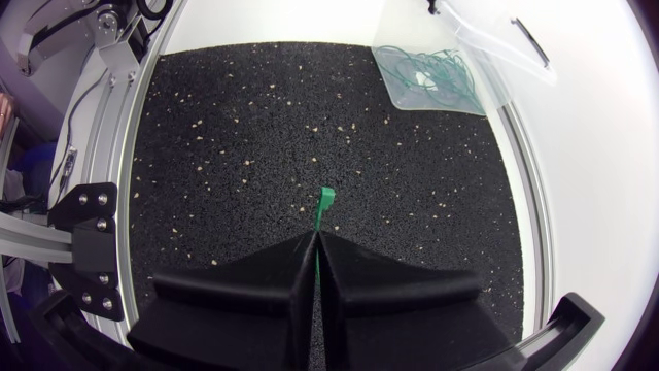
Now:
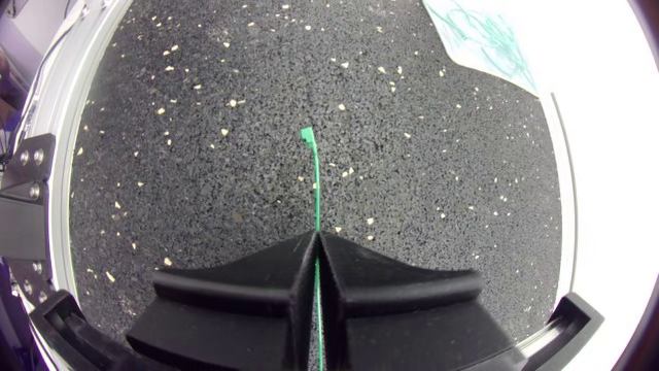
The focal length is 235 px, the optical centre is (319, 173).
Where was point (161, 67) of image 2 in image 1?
[193, 137]
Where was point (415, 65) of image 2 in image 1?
[365, 119]
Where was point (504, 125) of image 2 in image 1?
[442, 149]
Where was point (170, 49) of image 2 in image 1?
[196, 123]
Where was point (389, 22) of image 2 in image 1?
[347, 87]
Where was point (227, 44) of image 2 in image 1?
[236, 120]
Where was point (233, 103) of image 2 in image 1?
[247, 162]
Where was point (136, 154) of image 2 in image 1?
[186, 196]
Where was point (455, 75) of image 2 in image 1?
[398, 120]
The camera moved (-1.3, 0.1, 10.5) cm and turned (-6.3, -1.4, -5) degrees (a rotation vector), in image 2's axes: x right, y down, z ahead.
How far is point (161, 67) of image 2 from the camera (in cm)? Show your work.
Same point in image 1: (193, 137)
Lens distortion: too large to triangulate
Depth ≈ 14.4 cm
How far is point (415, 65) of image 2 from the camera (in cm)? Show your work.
Same point in image 1: (365, 119)
Lens distortion: too large to triangulate
Depth ≈ 18.6 cm
